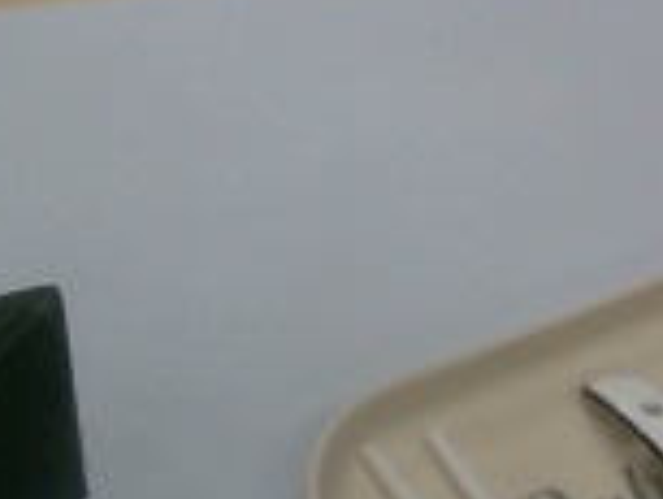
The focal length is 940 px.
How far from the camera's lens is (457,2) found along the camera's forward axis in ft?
1.357

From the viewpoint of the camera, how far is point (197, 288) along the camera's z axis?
0.840 feet

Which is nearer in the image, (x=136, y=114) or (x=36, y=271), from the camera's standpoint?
(x=36, y=271)

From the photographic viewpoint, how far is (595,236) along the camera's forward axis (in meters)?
0.292

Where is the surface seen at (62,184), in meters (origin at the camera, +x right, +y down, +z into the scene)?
(-0.079, -0.019, 0.285)

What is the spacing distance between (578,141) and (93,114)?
0.168 m

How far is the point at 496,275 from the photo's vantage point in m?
0.272

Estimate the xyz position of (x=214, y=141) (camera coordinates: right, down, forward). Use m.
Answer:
(-0.037, -0.035, 0.311)

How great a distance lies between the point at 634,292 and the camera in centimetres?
25.1

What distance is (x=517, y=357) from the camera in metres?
0.235

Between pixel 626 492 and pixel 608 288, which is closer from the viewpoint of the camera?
pixel 626 492

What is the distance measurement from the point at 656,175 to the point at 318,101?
122 millimetres

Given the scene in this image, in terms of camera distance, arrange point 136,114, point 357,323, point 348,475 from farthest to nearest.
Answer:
point 136,114, point 357,323, point 348,475

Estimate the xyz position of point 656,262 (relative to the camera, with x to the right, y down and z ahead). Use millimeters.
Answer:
(101, 4, 285)

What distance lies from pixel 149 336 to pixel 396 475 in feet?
0.243

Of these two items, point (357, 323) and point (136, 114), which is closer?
point (357, 323)

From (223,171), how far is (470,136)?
0.089m

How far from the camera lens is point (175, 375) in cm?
23.2

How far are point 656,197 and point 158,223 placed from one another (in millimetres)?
165

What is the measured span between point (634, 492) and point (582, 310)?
0.052m

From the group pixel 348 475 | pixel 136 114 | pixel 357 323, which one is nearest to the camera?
pixel 348 475

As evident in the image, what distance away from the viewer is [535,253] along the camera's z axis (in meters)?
0.283

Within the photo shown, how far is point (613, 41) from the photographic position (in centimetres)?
40.2
